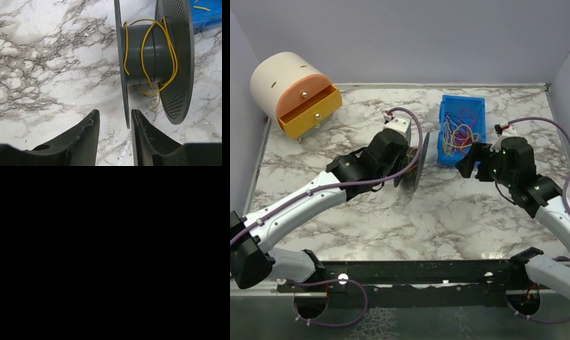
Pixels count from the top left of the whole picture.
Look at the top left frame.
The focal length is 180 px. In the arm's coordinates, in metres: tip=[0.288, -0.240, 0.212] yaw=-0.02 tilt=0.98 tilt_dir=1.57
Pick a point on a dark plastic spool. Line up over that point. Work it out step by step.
Dark plastic spool: at (134, 51)
Where the gripper would land: (122, 112)
Gap right in the image: about 0.019 m
Gap up in the image: about 0.071 m
Image right, in the arm's axes = (cos(yaw), sin(yaw)) = (cos(-0.02), sin(-0.02)) = (1.000, -0.020)
Image up, in the arm's axes = (-sin(yaw), cos(yaw)) = (0.020, 1.000)
Move = gap right * image right + gap up * image up = 0.019 * (1.000, -0.020) + 0.071 * (0.020, 1.000) = (0.020, 0.071) m
New position = tip + move = (0.288, -0.240) + (0.020, 0.071) = (0.308, -0.169) m
Distance to move = sqrt(0.020^2 + 0.071^2) = 0.074 m
Already lined up (within 0.02 m)? 0.074 >= 0.02, so no
